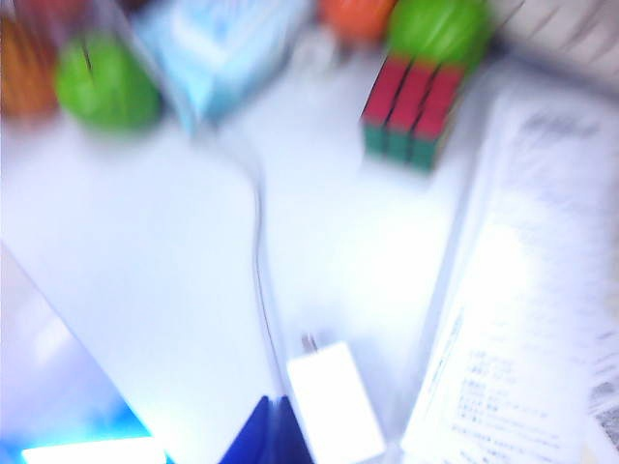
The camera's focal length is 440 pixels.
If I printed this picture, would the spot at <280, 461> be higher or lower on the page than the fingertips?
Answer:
lower
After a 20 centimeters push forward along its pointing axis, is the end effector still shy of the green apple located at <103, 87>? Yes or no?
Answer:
yes
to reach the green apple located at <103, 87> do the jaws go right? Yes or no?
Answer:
no
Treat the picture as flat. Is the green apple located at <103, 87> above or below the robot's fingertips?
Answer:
above
